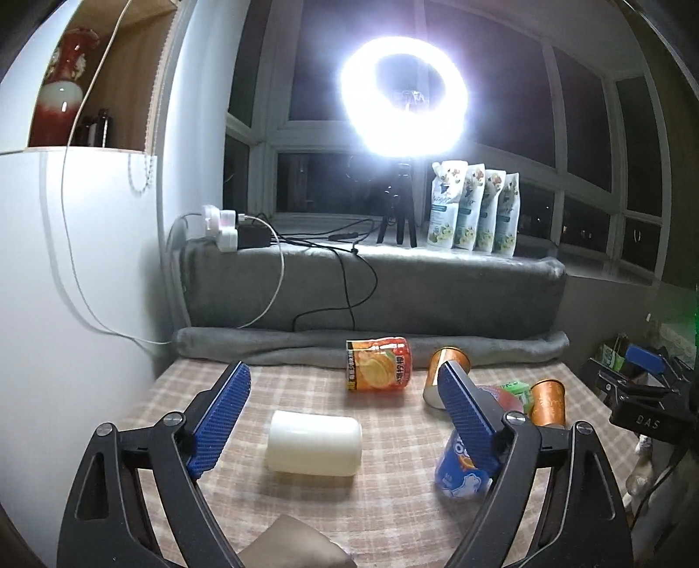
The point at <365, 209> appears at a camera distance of 121.0 cm.
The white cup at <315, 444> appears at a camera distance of 23.9 cm.
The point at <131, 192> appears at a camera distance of 33.5 cm.
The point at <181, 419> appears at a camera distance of 6.9 cm.
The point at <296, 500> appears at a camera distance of 22.1 cm.
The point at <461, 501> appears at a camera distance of 21.0 cm.
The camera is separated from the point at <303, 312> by 48.9 cm.
